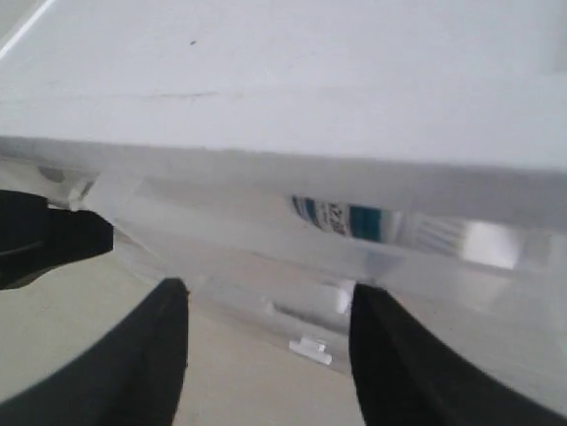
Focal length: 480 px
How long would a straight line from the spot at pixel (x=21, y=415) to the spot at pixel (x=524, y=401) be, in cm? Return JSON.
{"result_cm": 6.8}
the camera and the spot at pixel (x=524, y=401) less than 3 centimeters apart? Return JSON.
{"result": false}
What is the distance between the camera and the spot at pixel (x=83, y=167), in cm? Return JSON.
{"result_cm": 18.6}
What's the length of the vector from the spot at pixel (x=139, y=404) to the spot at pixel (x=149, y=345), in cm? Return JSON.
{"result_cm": 1.0}
